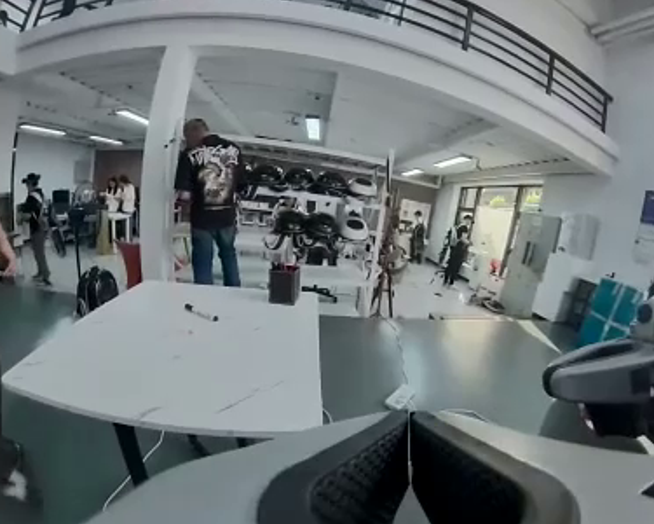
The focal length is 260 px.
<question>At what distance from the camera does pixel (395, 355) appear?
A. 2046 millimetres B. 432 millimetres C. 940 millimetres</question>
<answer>A</answer>
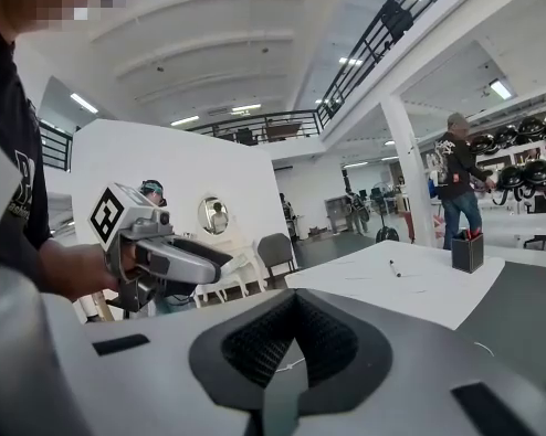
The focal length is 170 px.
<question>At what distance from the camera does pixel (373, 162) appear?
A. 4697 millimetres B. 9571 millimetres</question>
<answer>A</answer>
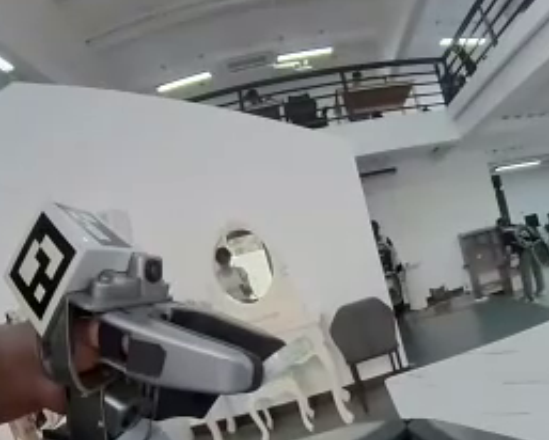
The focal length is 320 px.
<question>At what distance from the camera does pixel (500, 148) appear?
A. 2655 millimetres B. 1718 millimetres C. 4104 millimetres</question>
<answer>C</answer>
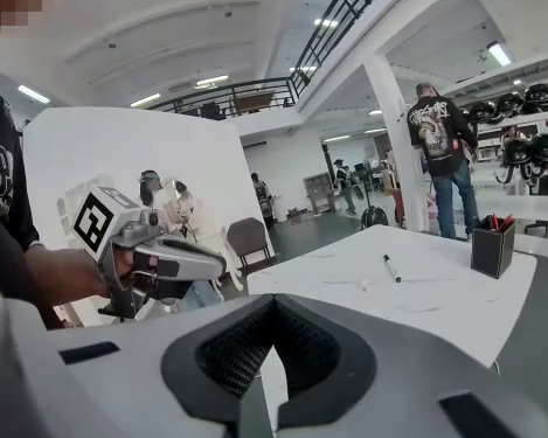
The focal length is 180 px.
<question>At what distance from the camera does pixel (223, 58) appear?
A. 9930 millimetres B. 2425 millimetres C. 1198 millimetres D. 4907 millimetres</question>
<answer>D</answer>
